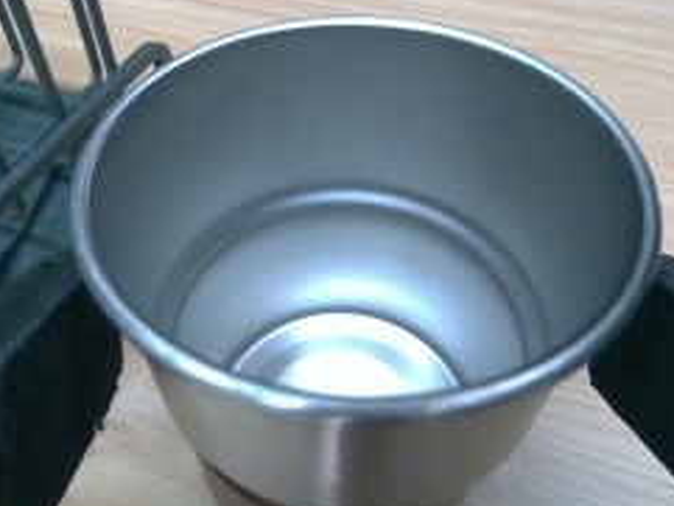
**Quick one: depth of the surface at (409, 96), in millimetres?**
106 millimetres

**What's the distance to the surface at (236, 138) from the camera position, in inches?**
4.1 inches

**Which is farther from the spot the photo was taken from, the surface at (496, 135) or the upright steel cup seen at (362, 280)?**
the upright steel cup seen at (362, 280)

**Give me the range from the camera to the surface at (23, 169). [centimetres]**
11.4 centimetres

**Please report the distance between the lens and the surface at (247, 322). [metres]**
0.127 metres

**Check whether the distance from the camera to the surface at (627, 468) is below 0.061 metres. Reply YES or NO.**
NO

